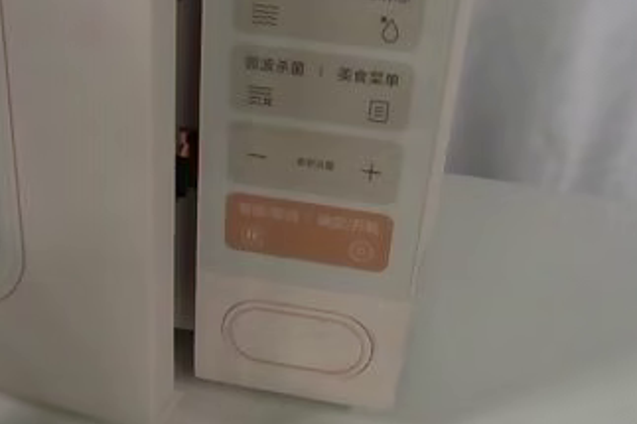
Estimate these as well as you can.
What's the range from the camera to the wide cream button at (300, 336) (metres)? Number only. 0.293
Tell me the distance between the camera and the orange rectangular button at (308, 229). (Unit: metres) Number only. 0.272
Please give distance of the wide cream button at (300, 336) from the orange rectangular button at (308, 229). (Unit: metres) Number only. 0.046
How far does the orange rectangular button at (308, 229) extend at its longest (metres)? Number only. 0.059
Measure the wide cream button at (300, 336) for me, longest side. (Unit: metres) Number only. 0.057
